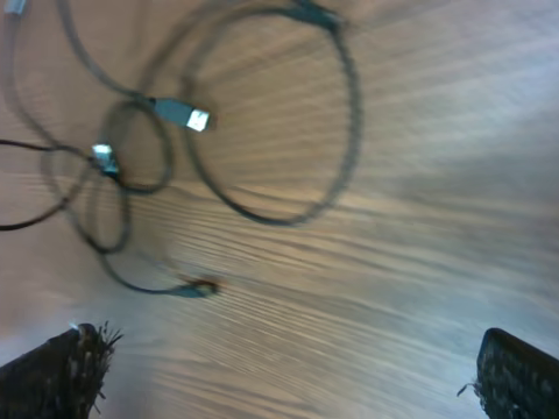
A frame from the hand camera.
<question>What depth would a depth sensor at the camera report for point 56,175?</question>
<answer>0.467 meters.</answer>
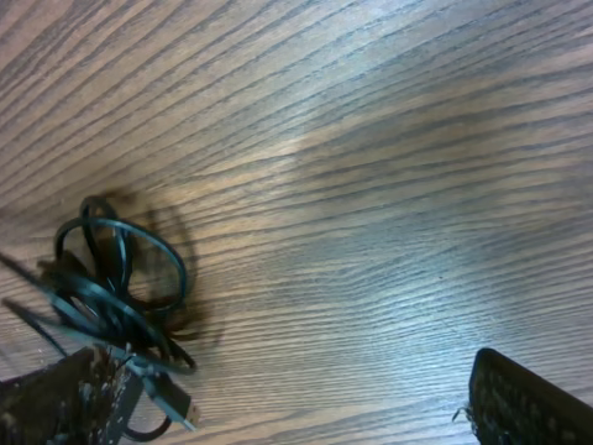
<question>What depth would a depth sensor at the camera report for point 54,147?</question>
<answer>0.234 meters.</answer>
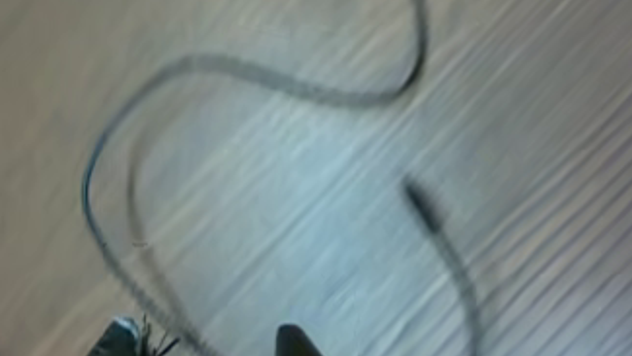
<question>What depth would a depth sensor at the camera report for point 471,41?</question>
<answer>0.424 meters.</answer>
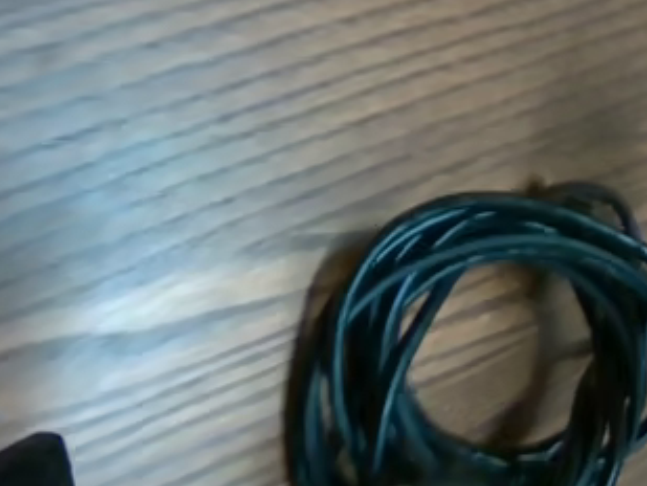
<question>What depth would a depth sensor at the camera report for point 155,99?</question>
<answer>0.179 meters.</answer>
